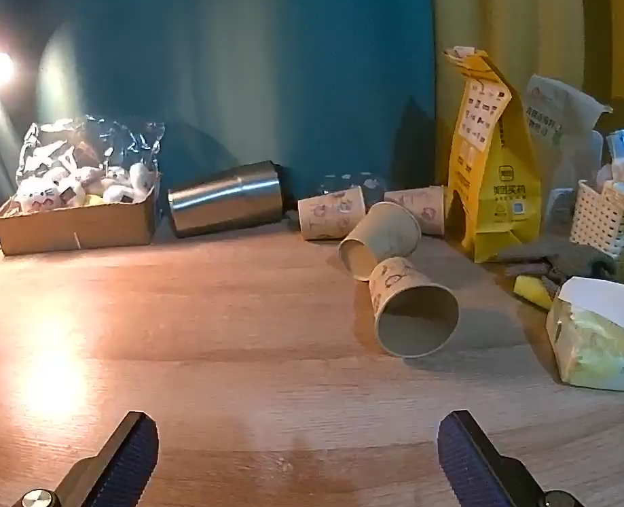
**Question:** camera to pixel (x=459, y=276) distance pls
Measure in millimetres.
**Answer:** It's roughly 475 millimetres from the lens.

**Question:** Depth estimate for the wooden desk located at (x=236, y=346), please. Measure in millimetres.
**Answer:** The wooden desk located at (x=236, y=346) sits about 369 millimetres away.

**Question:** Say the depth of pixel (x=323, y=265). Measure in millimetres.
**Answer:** The camera is 503 millimetres from pixel (x=323, y=265).

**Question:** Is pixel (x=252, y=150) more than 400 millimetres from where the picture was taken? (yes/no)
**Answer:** Yes

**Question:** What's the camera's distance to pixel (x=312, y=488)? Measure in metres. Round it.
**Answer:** Pixel (x=312, y=488) sits about 0.24 metres away.

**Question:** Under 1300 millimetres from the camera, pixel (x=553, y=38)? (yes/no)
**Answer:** Yes

